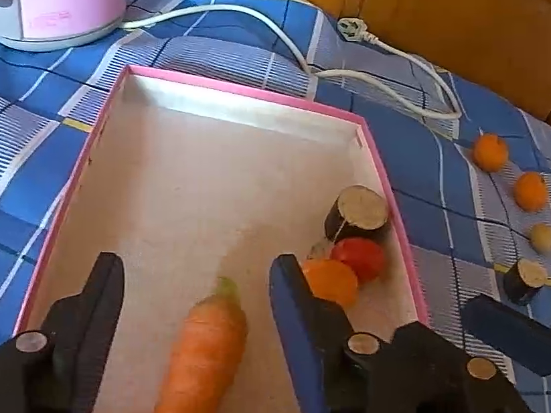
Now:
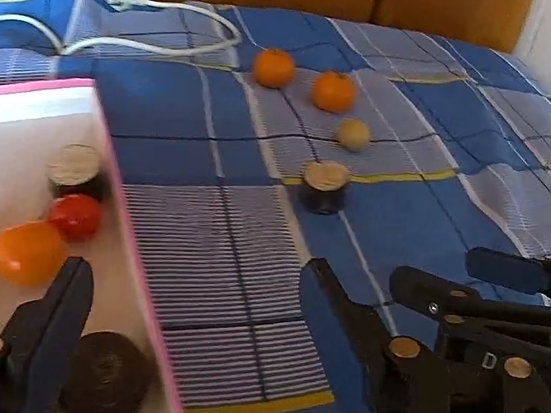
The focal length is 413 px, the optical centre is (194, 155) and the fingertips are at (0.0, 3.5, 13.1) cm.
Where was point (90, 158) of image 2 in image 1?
[379, 207]
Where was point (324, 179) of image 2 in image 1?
[531, 276]
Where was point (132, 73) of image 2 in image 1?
[381, 118]
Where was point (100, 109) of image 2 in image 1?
[378, 155]
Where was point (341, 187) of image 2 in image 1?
[540, 286]
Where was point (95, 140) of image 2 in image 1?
[378, 187]
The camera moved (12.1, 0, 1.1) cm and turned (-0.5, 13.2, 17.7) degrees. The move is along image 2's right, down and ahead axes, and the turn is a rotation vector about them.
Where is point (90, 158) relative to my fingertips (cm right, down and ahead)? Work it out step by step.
Same point in image 1: (379, 207)
Lens distortion: too large to triangulate
Depth ≈ 23.9 cm
Right of the camera ≈ -6.2 cm
Down from the camera ≈ 0.2 cm
From the fingertips = (right, down, depth) - fingertips = (-6.2, 0.2, 23.9) - (0.0, 3.5, 13.1) = (-6.2, -3.3, 10.8) cm
If I closed now, would that point be between the fingertips? no
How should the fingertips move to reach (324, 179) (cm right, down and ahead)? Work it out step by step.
Same point in image 1: (531, 276)
Lens distortion: too large to triangulate
Depth ≈ 25.8 cm
Right of the camera ≈ 8.4 cm
Down from the camera ≈ 1.6 cm
From the fingertips = (right, down, depth) - fingertips = (8.4, 1.6, 25.8) - (0.0, 3.5, 13.1) = (8.4, -1.9, 12.7) cm
If I closed now, would that point be between the fingertips? no
